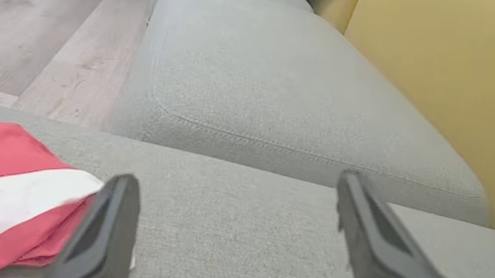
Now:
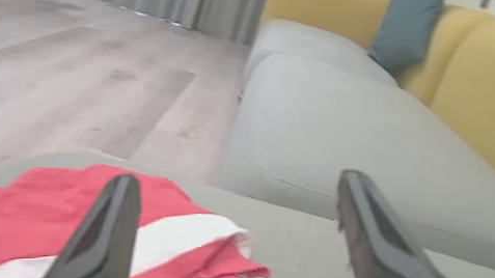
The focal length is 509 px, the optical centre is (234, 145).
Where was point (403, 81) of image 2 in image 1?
[317, 6]
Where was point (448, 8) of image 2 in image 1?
out of view
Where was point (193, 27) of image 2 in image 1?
out of view
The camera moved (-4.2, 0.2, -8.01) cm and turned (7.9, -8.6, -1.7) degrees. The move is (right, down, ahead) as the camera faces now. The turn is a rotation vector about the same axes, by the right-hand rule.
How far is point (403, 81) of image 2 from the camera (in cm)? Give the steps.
In image 1: (317, 6)
Lens distortion: small
With the camera's turn undone = (317, 6) rotated by (-7.9, 8.6, 1.7) degrees = (398, 79)
Disparity in x = 398 - 403 = -5 px, too small to triangulate
Estimated depth ~ 202.7 cm
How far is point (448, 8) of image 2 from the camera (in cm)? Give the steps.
In image 1: out of view, so can't triangulate
Estimated depth ~ 197.2 cm
